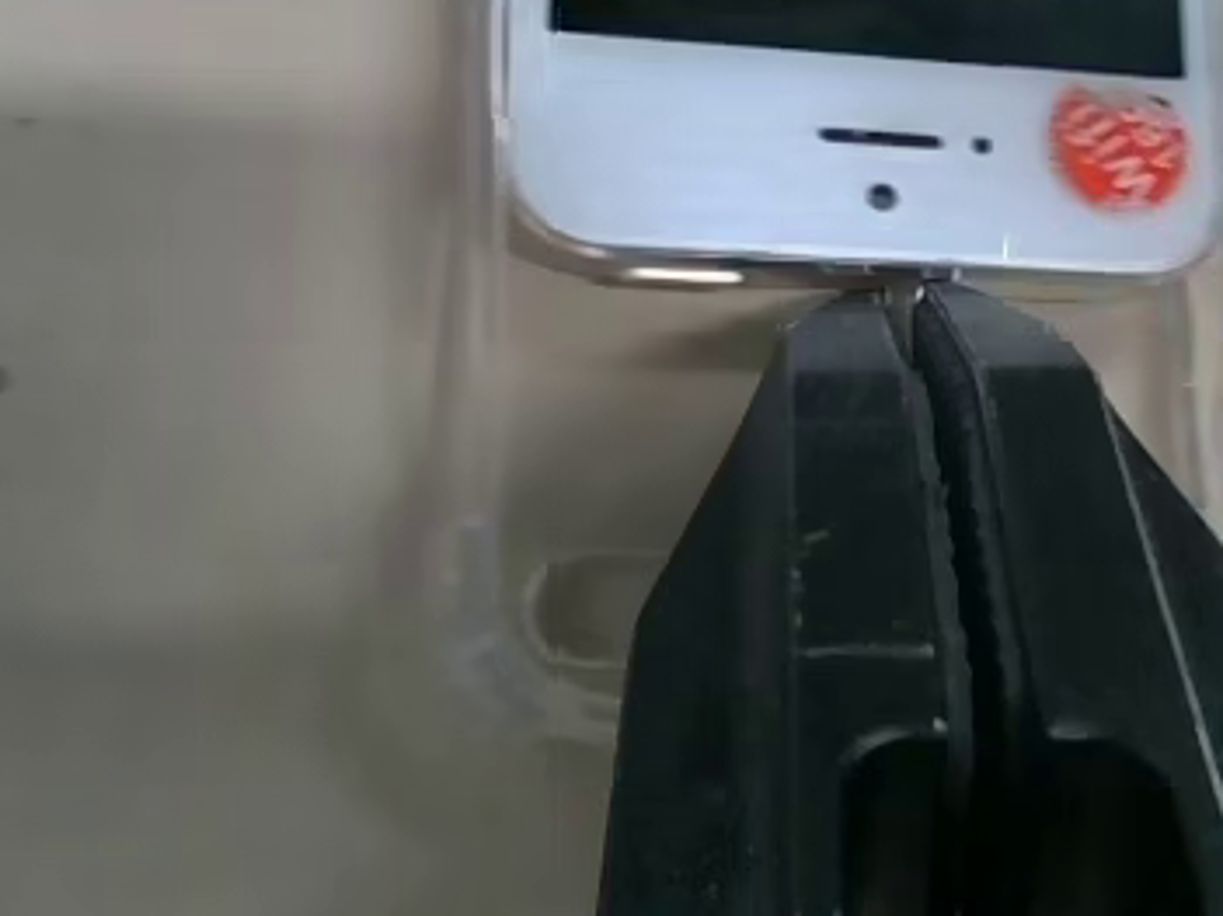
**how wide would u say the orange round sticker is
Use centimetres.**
1.0 cm.

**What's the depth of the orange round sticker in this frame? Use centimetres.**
10.5 cm.

